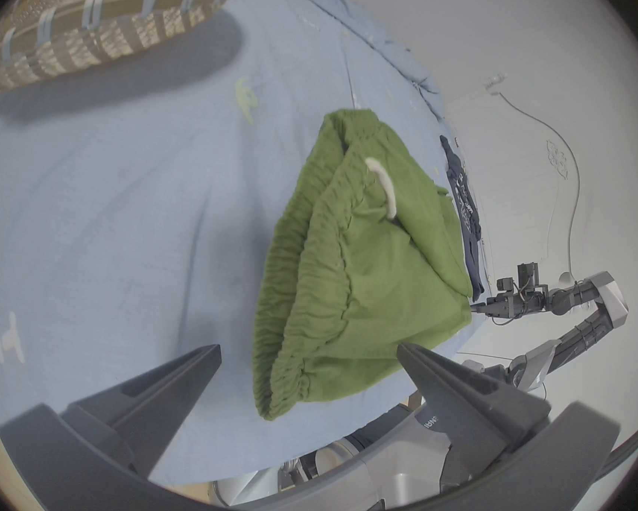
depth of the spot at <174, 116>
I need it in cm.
About 9.0 cm.

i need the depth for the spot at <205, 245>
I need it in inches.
About 3.9 in.

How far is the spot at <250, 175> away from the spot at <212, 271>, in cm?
About 7.0 cm.

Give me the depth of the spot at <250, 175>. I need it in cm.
About 12.3 cm.

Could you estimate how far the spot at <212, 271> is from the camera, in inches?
About 3.9 in.

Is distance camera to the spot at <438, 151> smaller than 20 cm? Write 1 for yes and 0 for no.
0

